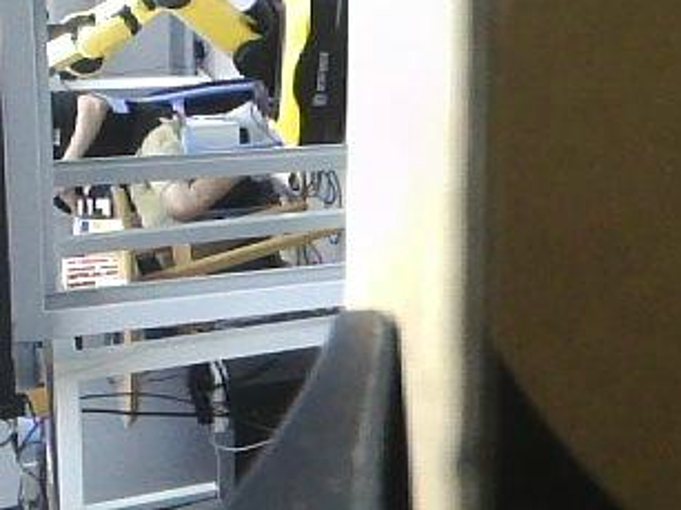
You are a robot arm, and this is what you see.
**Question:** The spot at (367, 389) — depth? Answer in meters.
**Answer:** In this image, the depth of the spot at (367, 389) is roughly 0.099 m.

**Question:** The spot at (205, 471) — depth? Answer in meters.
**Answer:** In this image, the depth of the spot at (205, 471) is roughly 3.155 m.

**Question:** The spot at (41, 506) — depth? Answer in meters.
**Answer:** In this image, the depth of the spot at (41, 506) is roughly 2.478 m.

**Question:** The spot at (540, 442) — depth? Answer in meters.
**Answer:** In this image, the depth of the spot at (540, 442) is roughly 0.088 m.

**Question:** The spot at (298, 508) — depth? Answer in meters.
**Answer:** In this image, the depth of the spot at (298, 508) is roughly 0.083 m.

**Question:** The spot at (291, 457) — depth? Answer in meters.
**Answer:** In this image, the depth of the spot at (291, 457) is roughly 0.090 m.

